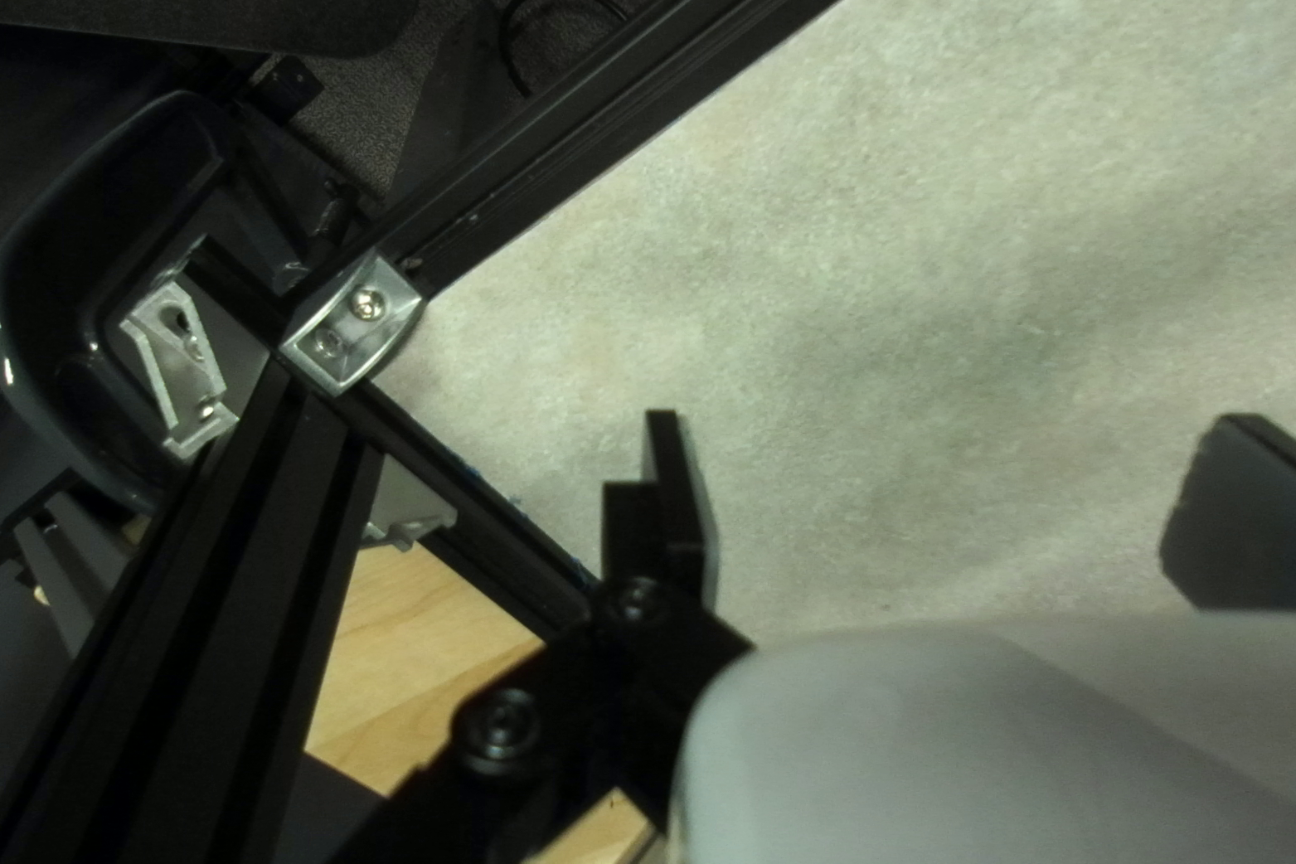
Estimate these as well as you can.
Input: Let's figure out how wide the silver bracket seen at (353, 321) is.
Output: Roughly 2.3 cm
Input: wondering how long the silver bracket seen at (353, 321) is
Output: Roughly 3.5 cm
